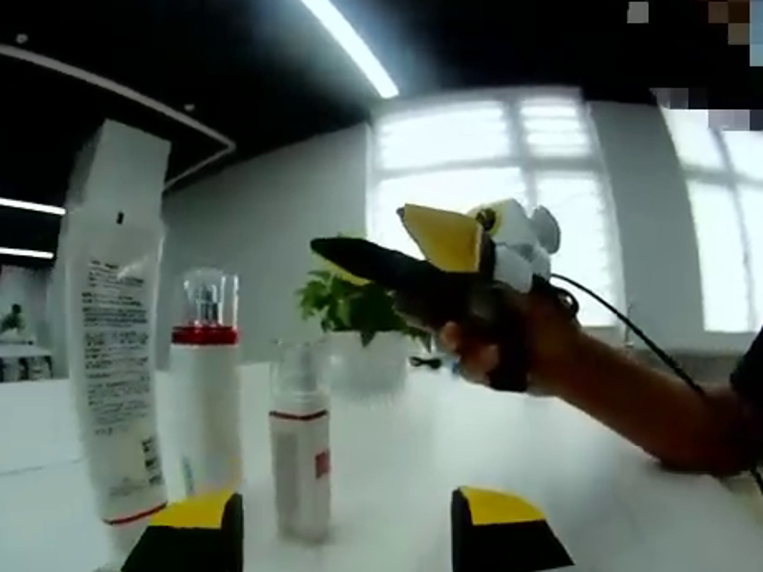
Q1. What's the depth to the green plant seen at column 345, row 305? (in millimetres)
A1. 794 mm

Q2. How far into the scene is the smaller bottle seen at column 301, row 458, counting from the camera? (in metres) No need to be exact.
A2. 0.18 m

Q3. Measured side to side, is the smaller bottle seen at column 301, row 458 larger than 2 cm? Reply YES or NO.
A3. YES

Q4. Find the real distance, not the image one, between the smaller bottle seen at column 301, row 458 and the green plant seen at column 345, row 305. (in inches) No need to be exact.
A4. 25 in

